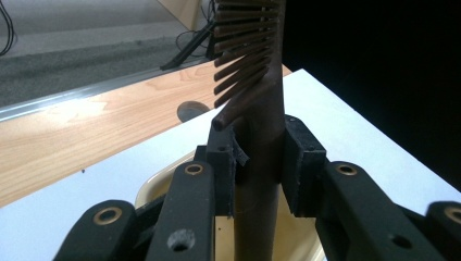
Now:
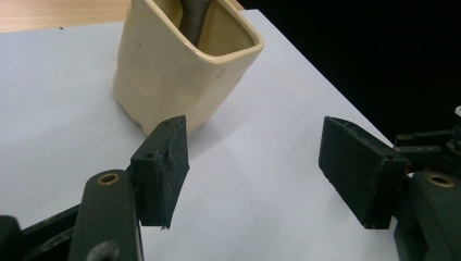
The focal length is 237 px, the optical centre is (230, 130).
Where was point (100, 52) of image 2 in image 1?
[123, 193]
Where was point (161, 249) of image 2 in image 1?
out of view
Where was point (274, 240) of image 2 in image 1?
out of view
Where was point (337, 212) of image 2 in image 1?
out of view
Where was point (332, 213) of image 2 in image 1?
out of view
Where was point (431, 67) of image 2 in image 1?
out of view
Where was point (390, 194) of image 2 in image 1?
on the gripper
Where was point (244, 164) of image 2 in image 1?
out of view
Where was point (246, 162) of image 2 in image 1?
out of view
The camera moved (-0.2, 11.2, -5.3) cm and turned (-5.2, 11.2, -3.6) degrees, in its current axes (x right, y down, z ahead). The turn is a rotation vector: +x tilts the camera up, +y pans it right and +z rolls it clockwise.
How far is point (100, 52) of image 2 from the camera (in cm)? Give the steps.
Same point in image 1: (123, 193)
Lens distortion: small
With the camera's turn undone = (123, 193) rotated by (5.2, -11.2, 3.6) degrees = (60, 167)
Shift in y = 167 - 52 = 115 px
Pixels from centre = 167 - 130 = 37 px
Depth = (focal length · move down - pixels from centre · move ahead) / shift = (237 · 11.2 - 37 · (-5.3)) / 115 = (2654.4 - (-196.1)) / 115 = 2850.5 / 115 = 24.8 cm
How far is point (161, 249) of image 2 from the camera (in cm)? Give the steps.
Same point in image 1: out of view, so can't triangulate
Depth ≈ 17.4 cm
